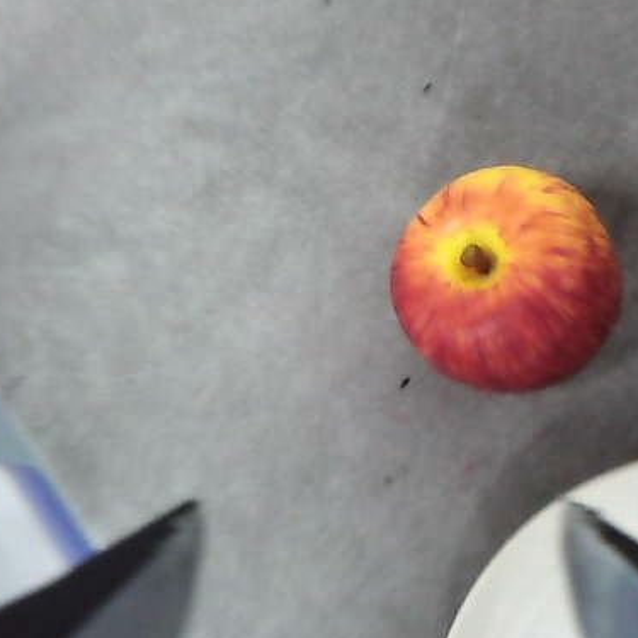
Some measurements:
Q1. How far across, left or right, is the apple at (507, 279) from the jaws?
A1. right 3.3 centimetres

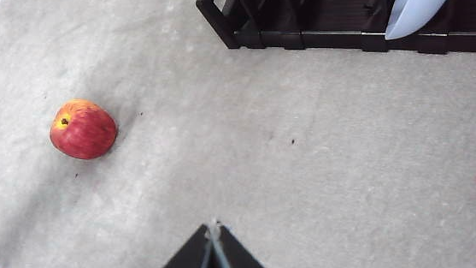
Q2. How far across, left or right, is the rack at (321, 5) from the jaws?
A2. right 11.5 centimetres

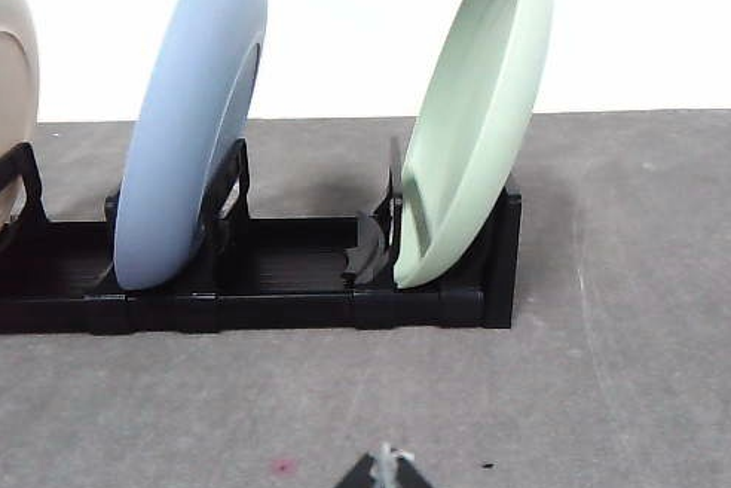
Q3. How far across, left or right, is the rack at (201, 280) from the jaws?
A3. left 10.4 centimetres

